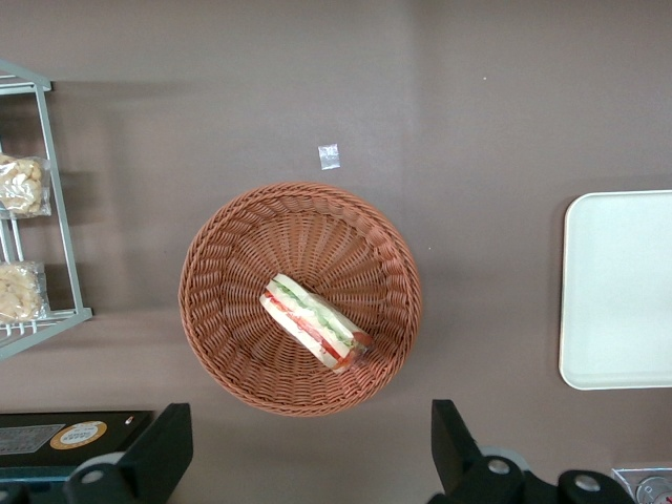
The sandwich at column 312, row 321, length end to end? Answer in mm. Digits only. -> 139
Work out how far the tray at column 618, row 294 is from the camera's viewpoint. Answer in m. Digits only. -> 0.536
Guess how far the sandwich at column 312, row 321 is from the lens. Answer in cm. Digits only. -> 46.2
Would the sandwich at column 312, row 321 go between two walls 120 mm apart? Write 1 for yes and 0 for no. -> 1
